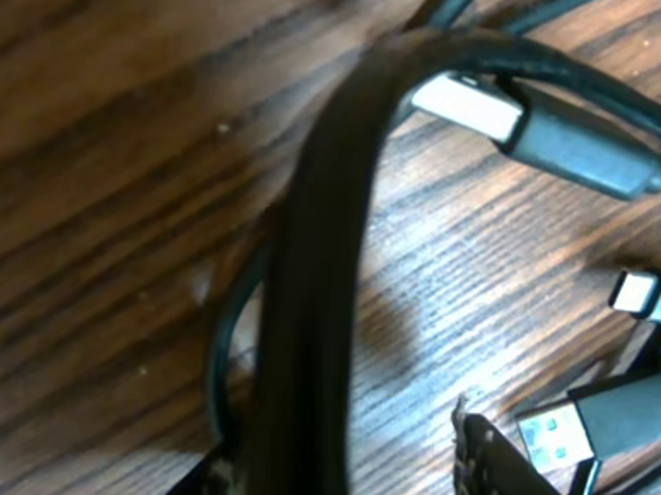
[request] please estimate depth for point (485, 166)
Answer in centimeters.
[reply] About 8.7 cm
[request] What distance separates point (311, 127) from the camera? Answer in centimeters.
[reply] About 7.6 cm
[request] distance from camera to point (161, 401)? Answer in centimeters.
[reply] About 8.8 cm
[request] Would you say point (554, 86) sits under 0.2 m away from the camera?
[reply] Yep
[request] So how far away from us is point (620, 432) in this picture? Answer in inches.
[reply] About 4.4 in
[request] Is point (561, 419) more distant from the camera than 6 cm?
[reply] Yep
